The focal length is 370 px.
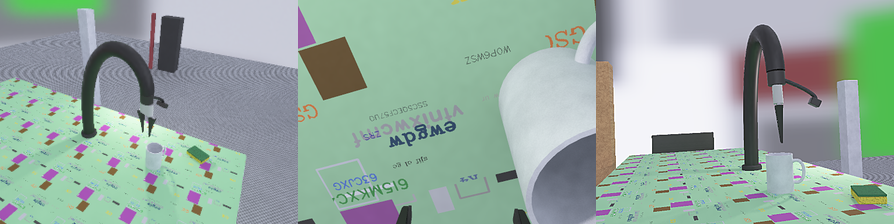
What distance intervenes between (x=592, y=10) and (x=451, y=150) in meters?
0.15

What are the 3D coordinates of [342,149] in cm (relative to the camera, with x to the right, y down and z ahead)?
(-8.8, 3.2, 30.8)

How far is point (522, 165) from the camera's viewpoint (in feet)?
0.65

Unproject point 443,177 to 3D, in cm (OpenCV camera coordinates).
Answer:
(-0.3, 5.7, 32.2)

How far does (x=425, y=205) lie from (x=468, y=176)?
0.165 ft

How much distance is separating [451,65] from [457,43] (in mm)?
18

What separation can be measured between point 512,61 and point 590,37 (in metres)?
0.06

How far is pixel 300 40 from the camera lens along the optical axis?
264 mm

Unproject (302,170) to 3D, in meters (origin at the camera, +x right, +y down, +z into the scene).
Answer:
(-0.126, 0.051, 0.318)

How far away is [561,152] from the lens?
0.940 feet

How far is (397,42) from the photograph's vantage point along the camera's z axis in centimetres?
26.4

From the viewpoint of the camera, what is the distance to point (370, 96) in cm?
28.5

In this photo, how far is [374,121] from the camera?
0.29m

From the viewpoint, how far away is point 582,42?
0.24 meters

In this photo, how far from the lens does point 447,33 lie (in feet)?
0.86

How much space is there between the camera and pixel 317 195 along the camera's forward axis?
332 millimetres
